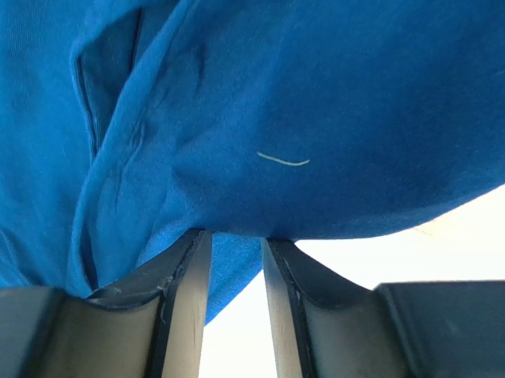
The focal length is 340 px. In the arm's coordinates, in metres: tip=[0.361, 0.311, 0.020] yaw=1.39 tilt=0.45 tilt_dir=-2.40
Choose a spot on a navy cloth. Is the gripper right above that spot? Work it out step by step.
Navy cloth: at (126, 105)
Where the gripper would land: (236, 226)
Offset right in the image ≈ -0.041 m
Offset up in the image ≈ 0.053 m
Image right, in the arm's axes = (cos(yaw), sin(yaw)) = (cos(1.39), sin(1.39)) = (0.180, 0.984)
Image up, in the arm's axes = (-sin(yaw), cos(yaw)) = (-0.984, 0.180)
Move = offset right · image right + offset up · image up = -0.041 · (0.180, 0.984) + 0.053 · (-0.984, 0.180) = (-0.060, -0.031) m
Goal = tip + move = (0.361, 0.311) + (-0.060, -0.031) = (0.301, 0.280) m
Distance to move = √((-0.060)² + (-0.031)²) = 0.068 m
Lined up (within 0.02 m)? 0.068 ≥ 0.02, so no
